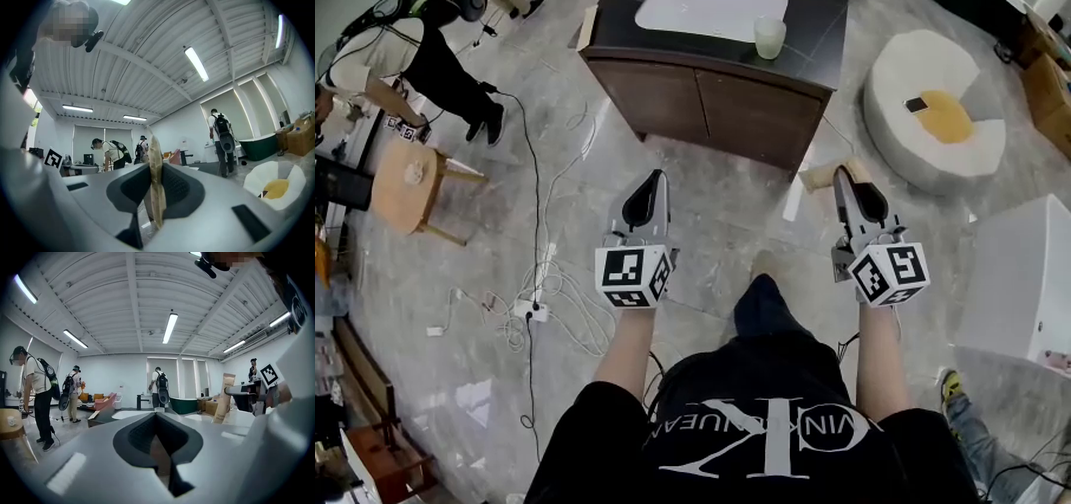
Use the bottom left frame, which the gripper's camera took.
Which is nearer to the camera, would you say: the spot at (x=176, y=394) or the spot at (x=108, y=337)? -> The spot at (x=108, y=337).
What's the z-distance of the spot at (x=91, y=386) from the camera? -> Approximately 2.84 metres.
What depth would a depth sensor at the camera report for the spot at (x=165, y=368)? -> Approximately 3.54 metres.
